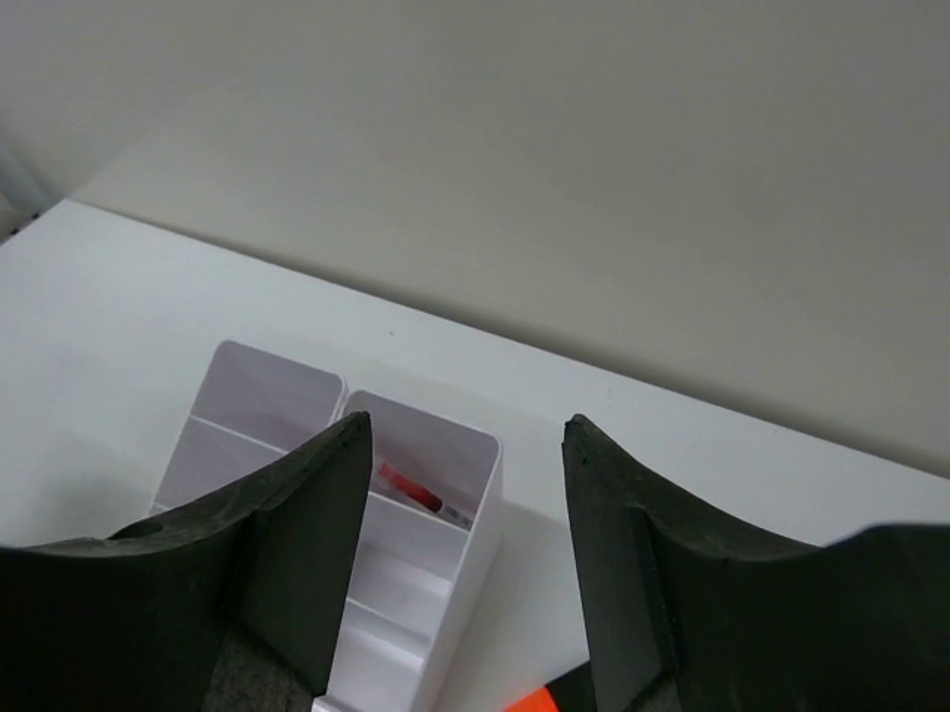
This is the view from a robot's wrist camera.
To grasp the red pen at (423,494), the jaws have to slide left.
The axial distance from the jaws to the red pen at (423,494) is 0.083 metres.
